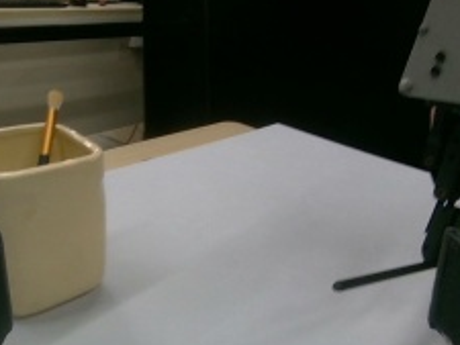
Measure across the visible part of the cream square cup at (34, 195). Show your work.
True size ≈ 12.9 cm
Edge pixels: (15, 128), (64, 301)
Size in pixels = √((64 - 15)² + (301 - 128)²) = 180 px
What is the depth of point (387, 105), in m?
1.045
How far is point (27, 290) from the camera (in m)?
0.287
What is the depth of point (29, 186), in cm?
25.6
